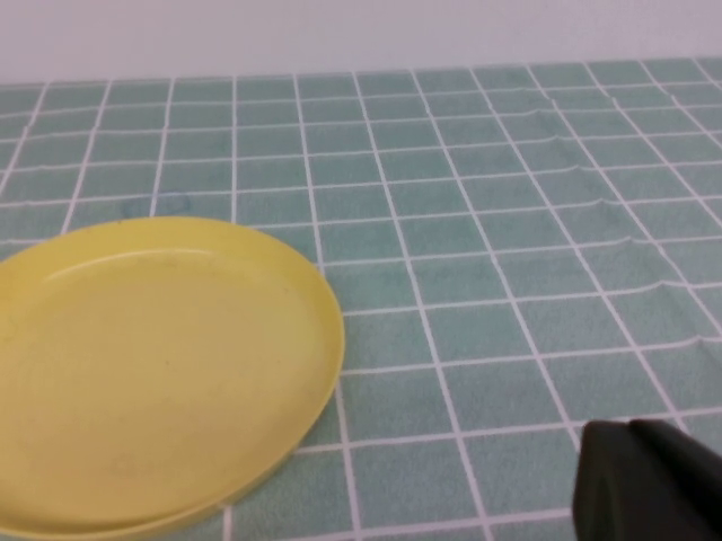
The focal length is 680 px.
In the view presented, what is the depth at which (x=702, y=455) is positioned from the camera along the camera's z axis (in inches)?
3.85

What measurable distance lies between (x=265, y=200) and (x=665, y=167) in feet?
0.80

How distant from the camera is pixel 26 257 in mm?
331

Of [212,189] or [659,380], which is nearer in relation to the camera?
[659,380]

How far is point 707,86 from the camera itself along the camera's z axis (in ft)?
1.62

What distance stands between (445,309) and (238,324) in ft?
0.32

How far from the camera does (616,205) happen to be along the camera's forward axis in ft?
1.27

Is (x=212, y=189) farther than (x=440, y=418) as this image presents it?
Yes

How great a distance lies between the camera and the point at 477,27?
1.583ft

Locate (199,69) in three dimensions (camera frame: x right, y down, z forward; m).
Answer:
(-0.107, -0.147, 0.479)

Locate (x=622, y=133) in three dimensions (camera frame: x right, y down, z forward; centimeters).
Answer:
(17.5, -9.4, 44.6)

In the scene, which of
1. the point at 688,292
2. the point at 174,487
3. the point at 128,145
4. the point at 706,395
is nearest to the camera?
the point at 174,487

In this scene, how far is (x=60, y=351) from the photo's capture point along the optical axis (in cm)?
30.0

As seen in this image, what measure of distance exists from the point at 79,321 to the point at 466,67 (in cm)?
33.2

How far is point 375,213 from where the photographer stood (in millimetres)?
377

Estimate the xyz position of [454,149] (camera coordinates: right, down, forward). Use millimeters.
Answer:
(64, -81, 427)

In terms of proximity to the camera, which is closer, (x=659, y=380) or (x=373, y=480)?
(x=373, y=480)

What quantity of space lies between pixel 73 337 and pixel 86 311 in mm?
16

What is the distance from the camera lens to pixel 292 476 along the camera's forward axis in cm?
25.8

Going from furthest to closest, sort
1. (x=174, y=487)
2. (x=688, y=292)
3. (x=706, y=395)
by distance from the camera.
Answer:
1. (x=688, y=292)
2. (x=706, y=395)
3. (x=174, y=487)

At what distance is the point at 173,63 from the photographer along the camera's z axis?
0.47m

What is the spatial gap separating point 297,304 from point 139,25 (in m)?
0.25

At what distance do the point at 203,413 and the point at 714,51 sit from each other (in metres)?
0.47
